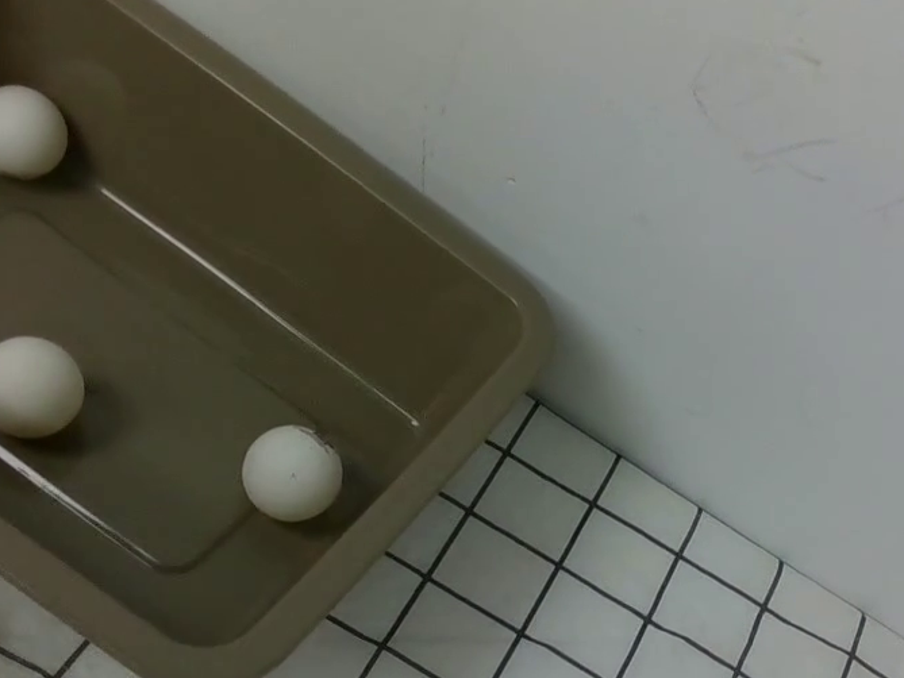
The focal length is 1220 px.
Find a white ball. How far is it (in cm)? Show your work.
Location: (14, 116)
Edges: (18, 85), (18, 177)
Size in the image = 177 - 85 = 92 px
Actual size ≈ 3.9 cm
Depth = focal length * actual size / size in the image = 1220 * 3.9 / 92 = 51.7 cm
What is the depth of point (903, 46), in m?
0.396
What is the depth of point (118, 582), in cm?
48.3
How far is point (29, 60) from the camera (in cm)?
54.3
